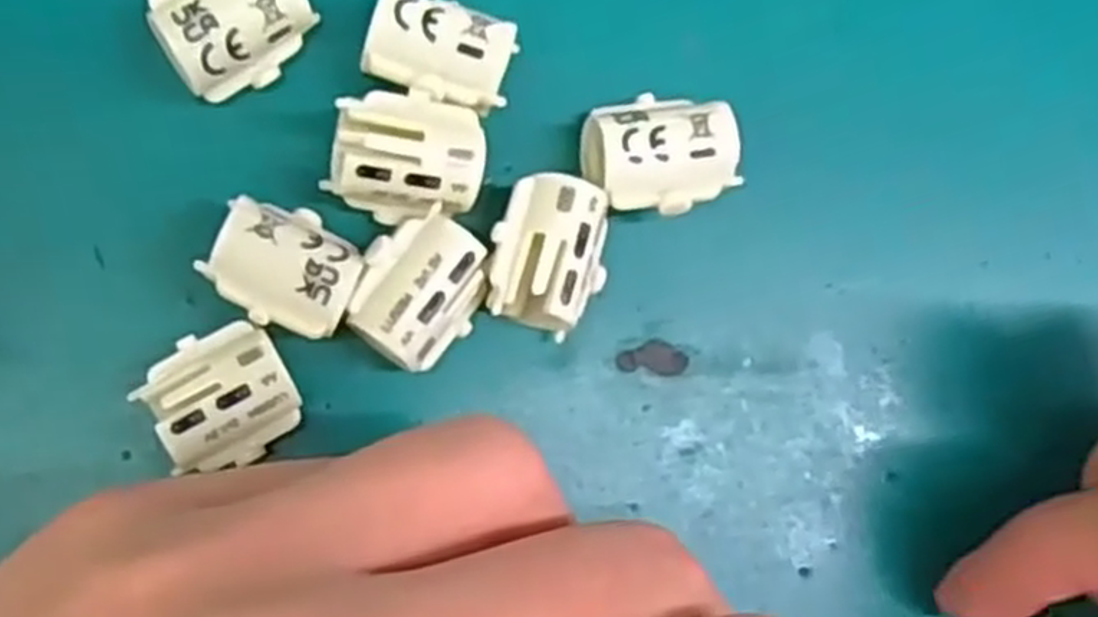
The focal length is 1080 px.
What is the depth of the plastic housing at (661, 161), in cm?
17.4
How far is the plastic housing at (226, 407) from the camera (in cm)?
16.8
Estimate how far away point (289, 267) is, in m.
0.161
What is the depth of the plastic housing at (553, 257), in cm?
17.2
